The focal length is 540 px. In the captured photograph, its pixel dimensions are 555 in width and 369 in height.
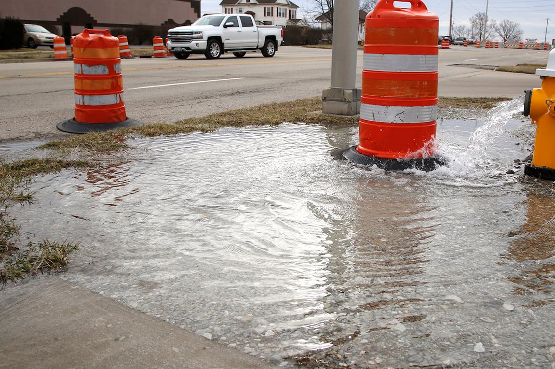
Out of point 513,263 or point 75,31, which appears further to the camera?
point 75,31

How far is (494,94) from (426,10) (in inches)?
294

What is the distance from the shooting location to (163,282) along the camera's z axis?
9.25 ft

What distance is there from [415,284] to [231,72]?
1422 centimetres

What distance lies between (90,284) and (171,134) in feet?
12.8

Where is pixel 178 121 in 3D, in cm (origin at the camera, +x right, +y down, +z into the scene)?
(-134, -86, 742)

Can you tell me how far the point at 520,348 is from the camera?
2.15 meters

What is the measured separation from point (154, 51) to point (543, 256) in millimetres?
25669

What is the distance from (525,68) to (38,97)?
17956 mm

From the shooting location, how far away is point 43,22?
3920cm

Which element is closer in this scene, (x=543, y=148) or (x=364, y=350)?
(x=364, y=350)

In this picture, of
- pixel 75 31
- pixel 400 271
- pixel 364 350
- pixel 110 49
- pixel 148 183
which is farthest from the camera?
pixel 75 31

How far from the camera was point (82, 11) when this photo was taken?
41185mm

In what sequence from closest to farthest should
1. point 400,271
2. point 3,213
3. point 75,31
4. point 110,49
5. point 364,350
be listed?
1. point 364,350
2. point 400,271
3. point 3,213
4. point 110,49
5. point 75,31

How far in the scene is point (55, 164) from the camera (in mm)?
5105

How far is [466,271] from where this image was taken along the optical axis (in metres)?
2.85

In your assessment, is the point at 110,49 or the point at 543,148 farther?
the point at 110,49

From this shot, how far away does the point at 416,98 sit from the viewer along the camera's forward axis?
483 cm

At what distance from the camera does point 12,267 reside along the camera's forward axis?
2.96 metres

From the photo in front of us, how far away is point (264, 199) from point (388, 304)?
69.3 inches

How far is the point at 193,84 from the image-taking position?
1250 centimetres

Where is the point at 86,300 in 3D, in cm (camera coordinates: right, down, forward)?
(-92, 56, 265)

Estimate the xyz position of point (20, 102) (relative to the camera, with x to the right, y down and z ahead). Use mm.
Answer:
(-4421, -1419, 9552)
